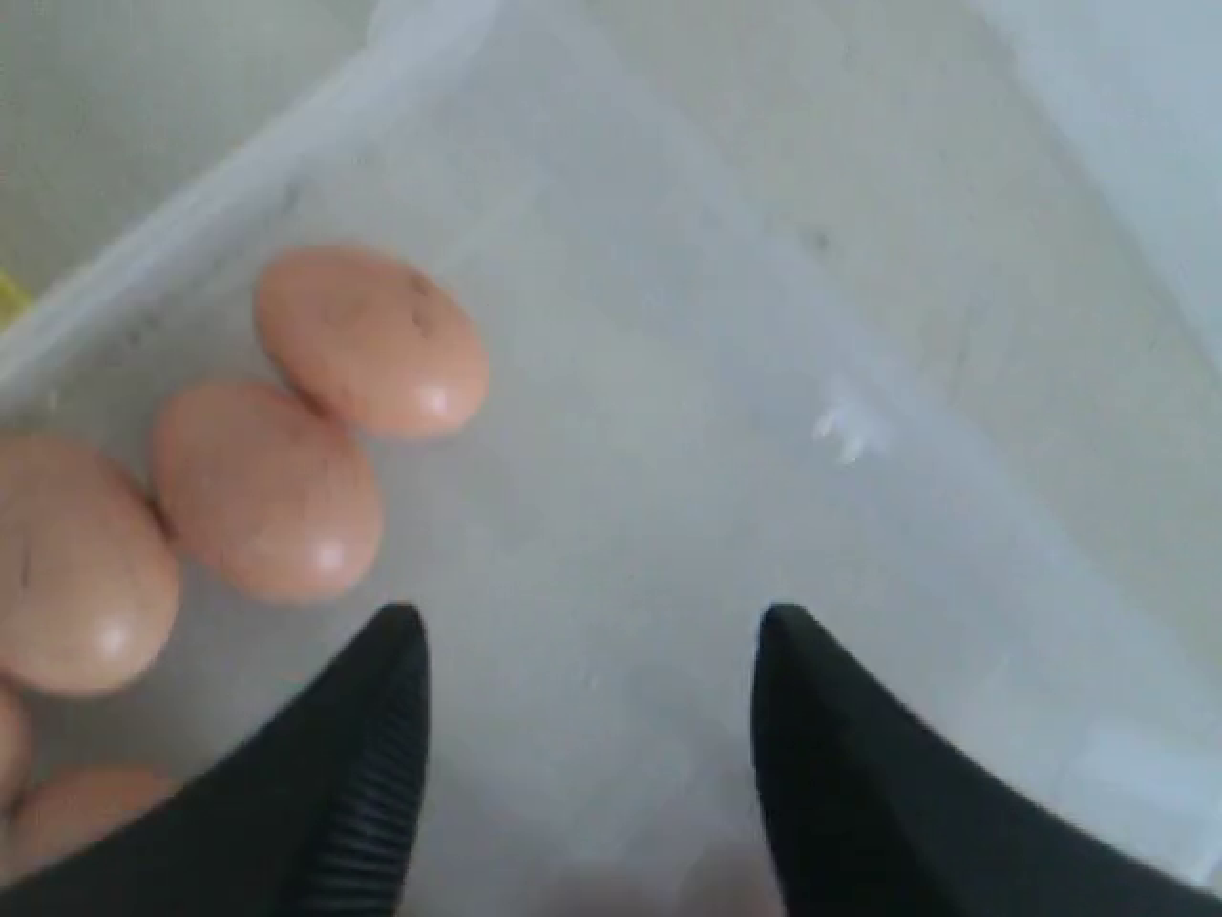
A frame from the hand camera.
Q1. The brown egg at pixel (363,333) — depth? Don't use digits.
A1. twenty-one centimetres

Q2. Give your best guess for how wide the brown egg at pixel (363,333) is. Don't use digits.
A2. six centimetres

